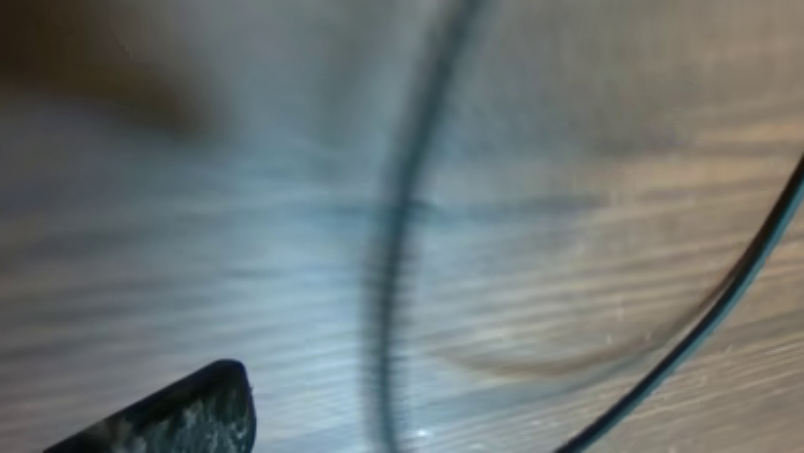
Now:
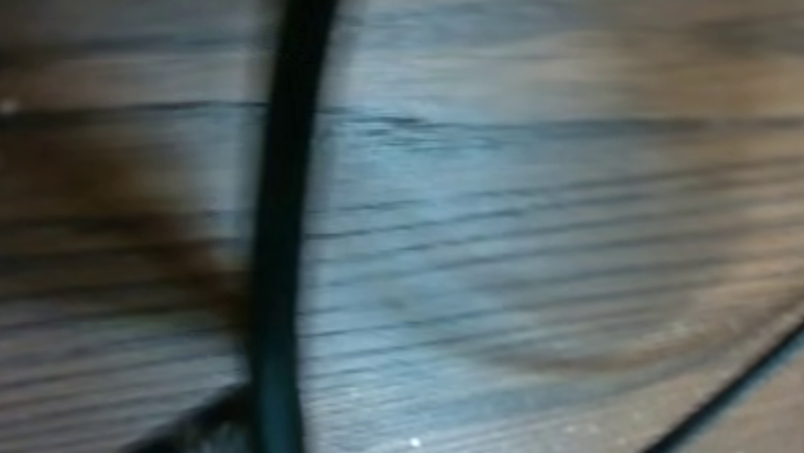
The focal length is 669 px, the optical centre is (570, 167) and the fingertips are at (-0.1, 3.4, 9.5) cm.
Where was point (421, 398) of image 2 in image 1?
[427, 395]
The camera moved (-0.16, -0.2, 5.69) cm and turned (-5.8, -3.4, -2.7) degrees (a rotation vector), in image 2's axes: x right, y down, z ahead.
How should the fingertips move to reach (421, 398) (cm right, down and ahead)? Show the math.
Match in image 1: (427, 395)
Lens distortion: small
Without the rotation = (427, 395) rotated by (5.8, 3.4, 2.7) degrees = (463, 314)
Parallax in y = 314 - 398 = -84 px
Pixels from centre = 314 - 167 = 147 px
Depth = (focal length * move down - pixels from centre * move ahead) / parallax = (669 * (-0.2) - 147 * 5.69) / (-84) = (-133.8 - 836.43) / (-84) = -970.23 / (-84) = 11.6 cm
Right of the camera = (x - centre x) * depth / focal length = (421 - 570) * 11.6 / 669 = -2.6 cm
Down from the camera = (y - centre y) * depth / focal length = (398 - 167) * 11.6 / 669 = 4.0 cm
Offset = (right, down, depth) - fingertips = (-2.6, 4.0, 11.6) - (-0.1, 3.4, 9.5) = (-2.5, 0.6, 2.1) cm
Would the fingertips close on that exact spot? maybe
